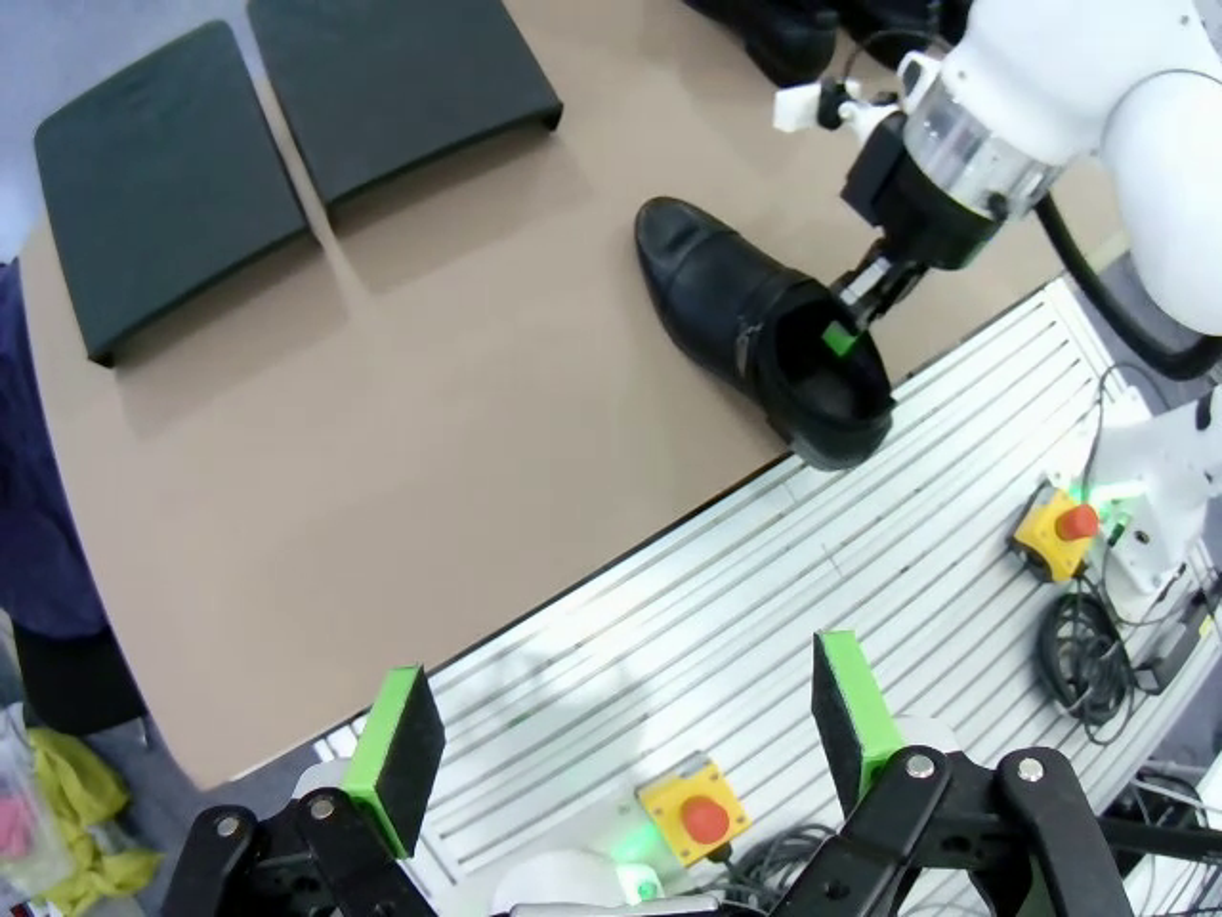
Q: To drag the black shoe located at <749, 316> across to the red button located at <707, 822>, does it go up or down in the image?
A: down
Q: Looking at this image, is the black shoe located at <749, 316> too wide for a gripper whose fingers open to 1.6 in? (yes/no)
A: Yes
